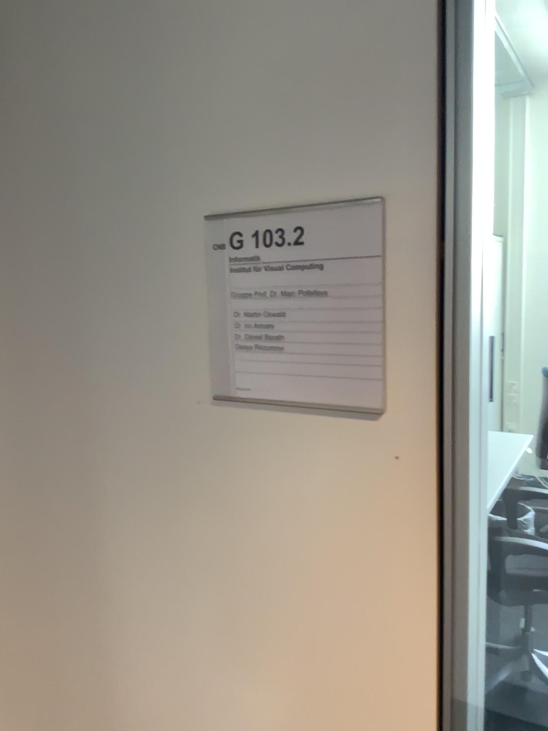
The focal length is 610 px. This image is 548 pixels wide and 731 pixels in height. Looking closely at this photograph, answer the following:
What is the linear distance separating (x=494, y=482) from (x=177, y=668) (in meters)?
1.51

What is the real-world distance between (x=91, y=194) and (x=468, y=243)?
1.58ft

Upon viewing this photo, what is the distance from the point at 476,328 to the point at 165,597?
1.76 ft

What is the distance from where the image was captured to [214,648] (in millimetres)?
775

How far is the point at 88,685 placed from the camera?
92 centimetres

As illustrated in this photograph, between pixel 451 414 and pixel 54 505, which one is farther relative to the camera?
pixel 54 505

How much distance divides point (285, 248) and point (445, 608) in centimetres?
41

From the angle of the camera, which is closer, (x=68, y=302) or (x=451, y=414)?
(x=451, y=414)

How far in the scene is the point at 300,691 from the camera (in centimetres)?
72

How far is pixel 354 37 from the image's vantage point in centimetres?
58

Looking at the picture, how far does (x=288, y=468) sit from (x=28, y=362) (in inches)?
17.7

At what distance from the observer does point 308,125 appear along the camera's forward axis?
2.03 feet

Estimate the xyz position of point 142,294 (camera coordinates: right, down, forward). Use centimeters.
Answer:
(-16, -8, 76)

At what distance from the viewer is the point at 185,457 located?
761 mm

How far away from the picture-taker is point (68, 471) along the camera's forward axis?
879mm

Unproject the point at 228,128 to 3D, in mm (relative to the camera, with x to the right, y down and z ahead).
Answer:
(-49, -252, 667)

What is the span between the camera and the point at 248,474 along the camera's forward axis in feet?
2.35

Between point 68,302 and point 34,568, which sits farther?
point 34,568

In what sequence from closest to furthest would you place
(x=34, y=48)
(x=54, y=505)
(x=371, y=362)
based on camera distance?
(x=371, y=362)
(x=34, y=48)
(x=54, y=505)

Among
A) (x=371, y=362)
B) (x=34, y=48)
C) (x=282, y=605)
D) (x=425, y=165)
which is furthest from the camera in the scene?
(x=34, y=48)

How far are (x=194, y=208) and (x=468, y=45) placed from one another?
33 cm

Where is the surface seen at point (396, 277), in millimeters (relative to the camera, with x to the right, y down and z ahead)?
(121, -79, 593)

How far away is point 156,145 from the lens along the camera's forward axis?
0.72 m
